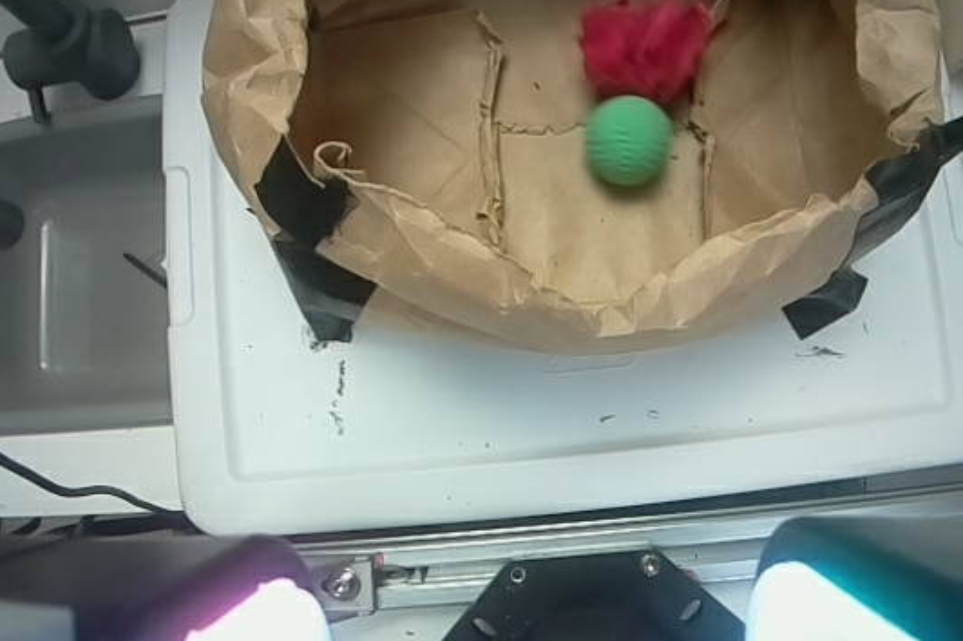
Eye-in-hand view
- the ball width estimate: 4.0cm
- more distant: the tuft or the grey sink-like basin: The grey sink-like basin
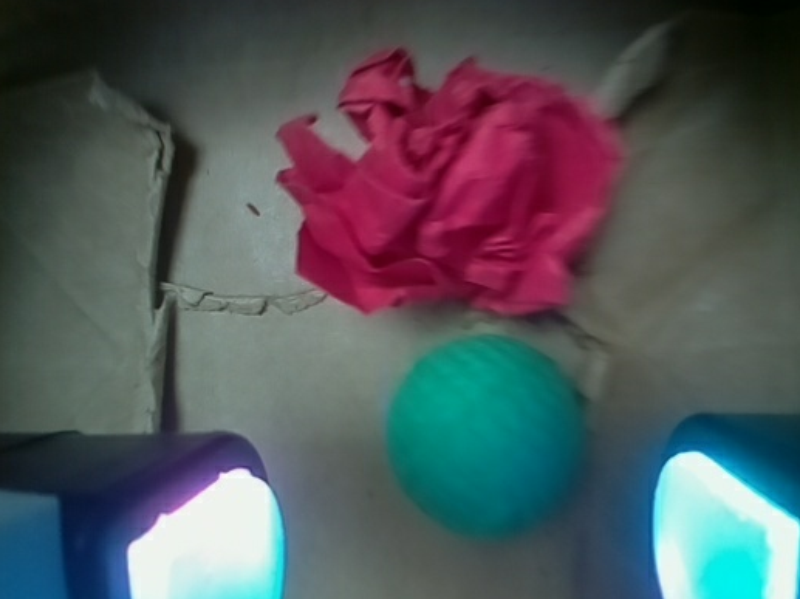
- the green ball width estimate: 3.6cm
